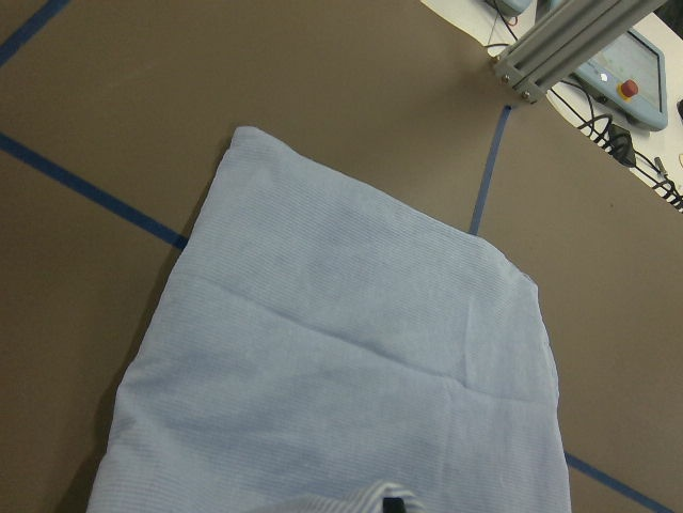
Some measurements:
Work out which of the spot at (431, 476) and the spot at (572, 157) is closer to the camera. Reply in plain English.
I'd say the spot at (431, 476).
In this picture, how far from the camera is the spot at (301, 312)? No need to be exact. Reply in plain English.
About 370 millimetres.
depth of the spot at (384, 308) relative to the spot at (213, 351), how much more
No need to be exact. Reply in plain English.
Roughly 75 millimetres farther from the camera.
